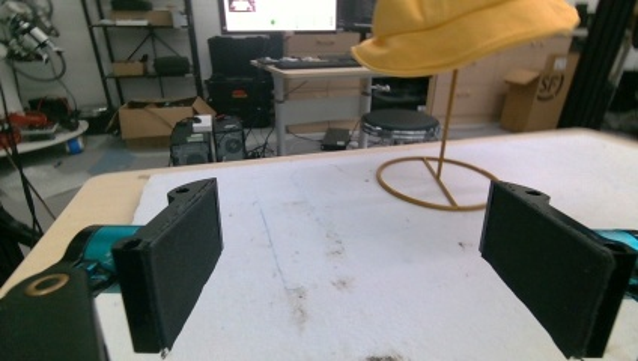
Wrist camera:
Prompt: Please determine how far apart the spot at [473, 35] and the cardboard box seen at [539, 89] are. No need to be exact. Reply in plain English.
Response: Just about 2.8m.

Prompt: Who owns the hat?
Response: The photo can't tell us that.

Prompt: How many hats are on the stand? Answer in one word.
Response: One

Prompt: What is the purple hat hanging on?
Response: The hat is yellow, and it's on a wire stand.

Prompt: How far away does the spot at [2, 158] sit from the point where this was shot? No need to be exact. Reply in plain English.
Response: It's about 2.0m away.

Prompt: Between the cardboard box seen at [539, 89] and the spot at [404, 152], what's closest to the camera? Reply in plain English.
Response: The spot at [404, 152] is nearer the lens.

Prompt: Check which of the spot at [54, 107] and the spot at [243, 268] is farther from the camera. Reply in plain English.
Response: It's the spot at [54, 107].

